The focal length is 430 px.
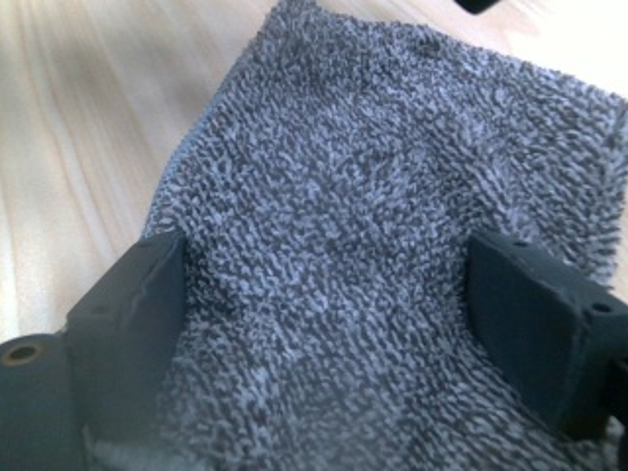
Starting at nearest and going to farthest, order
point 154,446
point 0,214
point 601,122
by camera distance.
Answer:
point 154,446
point 601,122
point 0,214

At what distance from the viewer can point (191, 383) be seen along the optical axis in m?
0.08

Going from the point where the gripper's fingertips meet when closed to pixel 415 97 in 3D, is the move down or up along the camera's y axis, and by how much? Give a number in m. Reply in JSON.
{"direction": "up", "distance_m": 0.041}

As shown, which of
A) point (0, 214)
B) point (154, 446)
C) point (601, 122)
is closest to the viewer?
point (154, 446)

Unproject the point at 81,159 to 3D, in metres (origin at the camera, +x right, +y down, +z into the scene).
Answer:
(-0.075, -0.024, 0.133)

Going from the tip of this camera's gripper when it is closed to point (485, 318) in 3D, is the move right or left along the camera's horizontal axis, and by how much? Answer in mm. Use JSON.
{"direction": "right", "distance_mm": 32}

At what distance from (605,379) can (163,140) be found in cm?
12.9

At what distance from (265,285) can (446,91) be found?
66 millimetres

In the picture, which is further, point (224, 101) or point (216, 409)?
point (224, 101)

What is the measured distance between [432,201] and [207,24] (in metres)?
0.13

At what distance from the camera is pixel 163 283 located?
0.249 feet

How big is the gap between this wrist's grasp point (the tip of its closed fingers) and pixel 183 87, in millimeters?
87

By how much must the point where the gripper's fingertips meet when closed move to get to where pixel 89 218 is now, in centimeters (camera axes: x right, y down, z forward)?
(-6.8, -1.1, 0.9)

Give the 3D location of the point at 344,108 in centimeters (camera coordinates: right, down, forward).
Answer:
(0.7, -3.1, 10.7)

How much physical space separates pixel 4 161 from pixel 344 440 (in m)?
0.14

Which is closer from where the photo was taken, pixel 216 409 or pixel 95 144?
pixel 216 409

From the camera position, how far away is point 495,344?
83 mm

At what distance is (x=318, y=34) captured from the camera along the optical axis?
117 mm

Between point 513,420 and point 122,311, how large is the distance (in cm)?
6.8

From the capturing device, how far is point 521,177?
0.324 feet

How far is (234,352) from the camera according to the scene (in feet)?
0.27

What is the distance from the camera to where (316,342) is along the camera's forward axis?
83 millimetres

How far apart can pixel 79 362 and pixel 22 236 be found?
0.08m

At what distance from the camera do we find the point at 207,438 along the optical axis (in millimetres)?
75

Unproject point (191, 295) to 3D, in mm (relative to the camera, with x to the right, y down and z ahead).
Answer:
(-26, 13, 88)

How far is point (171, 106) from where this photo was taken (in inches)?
5.74

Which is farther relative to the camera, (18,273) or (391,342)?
(18,273)
